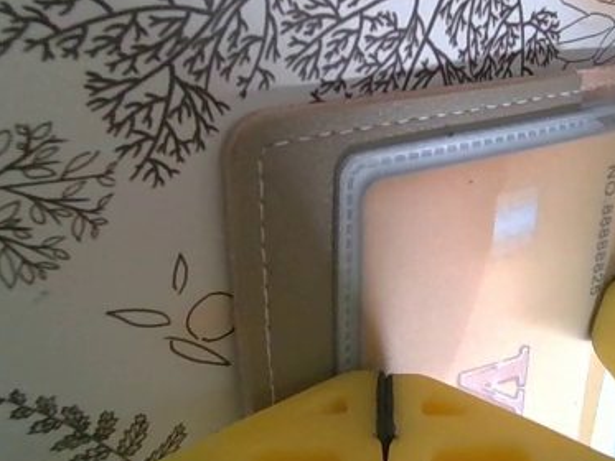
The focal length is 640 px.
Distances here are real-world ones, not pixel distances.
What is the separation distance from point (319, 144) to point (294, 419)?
3.3 centimetres

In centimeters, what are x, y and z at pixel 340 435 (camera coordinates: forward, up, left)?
(7.4, -2.3, -0.4)

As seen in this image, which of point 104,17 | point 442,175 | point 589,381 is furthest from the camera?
point 589,381

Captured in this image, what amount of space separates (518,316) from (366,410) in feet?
0.127

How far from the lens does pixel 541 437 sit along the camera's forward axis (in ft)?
0.231

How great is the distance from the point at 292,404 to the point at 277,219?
0.023 metres

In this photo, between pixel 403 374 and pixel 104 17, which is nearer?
pixel 104 17

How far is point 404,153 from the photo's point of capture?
0.083m

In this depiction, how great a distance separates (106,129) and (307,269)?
0.031 meters

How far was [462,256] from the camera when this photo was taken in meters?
0.094

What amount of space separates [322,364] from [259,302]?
0.047ft

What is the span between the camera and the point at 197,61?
0.231ft

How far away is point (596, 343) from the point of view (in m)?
0.116

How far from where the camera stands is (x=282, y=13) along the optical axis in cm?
7.3

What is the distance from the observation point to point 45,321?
0.244 feet

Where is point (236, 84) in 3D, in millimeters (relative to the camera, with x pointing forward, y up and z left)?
(74, 17, 8)

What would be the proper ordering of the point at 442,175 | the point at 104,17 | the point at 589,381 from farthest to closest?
the point at 589,381 → the point at 442,175 → the point at 104,17

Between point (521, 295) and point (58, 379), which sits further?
point (521, 295)

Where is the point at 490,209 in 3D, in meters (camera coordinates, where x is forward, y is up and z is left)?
(0.093, 0.003, -0.027)

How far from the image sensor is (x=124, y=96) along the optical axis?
0.068 meters

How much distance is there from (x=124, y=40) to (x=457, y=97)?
0.146 feet

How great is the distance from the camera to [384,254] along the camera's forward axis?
87 mm

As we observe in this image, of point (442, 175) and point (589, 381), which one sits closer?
point (442, 175)
